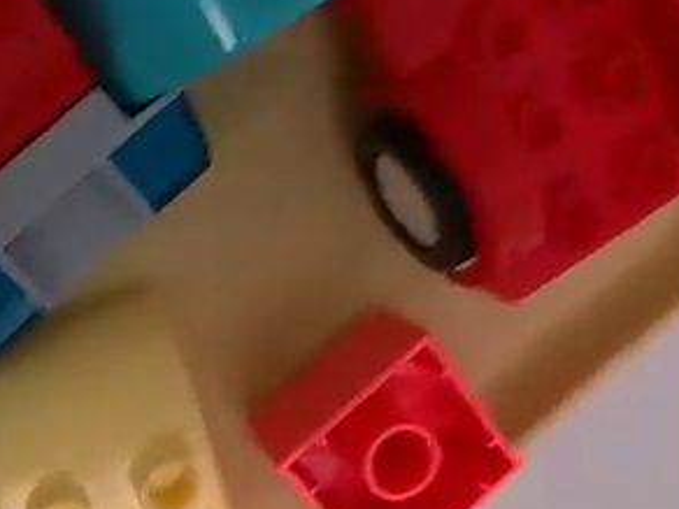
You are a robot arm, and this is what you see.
Please tell me the depth of the yellow brick at [110, 472] as seen from the camera. (in centimetres)
Answer:
13.1
Does the surface at [303, 405] appear closer to the camera than the surface at [163, 3] in this picture?
Answer:
No
Camera distance of the surface at [22, 389], in centimetres?
Answer:
13.0
How far away does the surface at [384, 412] sit from the point where this was shot, in centimetres?
Answer:
14.6
If I'm looking through this camera, how far away is the surface at [61, 475], in centimetres?
Answer:
12.9
distance camera the surface at [415, 63]
(in centimetres)
Answer:
13.8
At what distance from the camera does the surface at [33, 300] appear, in centimetres?
Answer:
12.9
